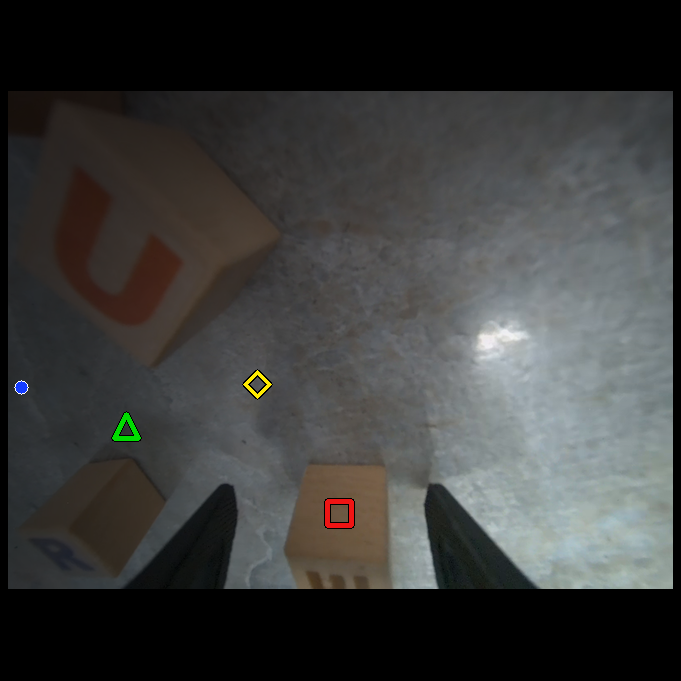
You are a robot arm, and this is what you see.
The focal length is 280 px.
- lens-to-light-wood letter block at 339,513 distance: 3.5 inches.
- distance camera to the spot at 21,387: 4.3 inches.
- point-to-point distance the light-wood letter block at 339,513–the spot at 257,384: 1.8 inches.
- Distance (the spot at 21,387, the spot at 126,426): 1.8 inches.
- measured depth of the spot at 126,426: 4.4 inches.
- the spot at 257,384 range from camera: 3.7 inches.
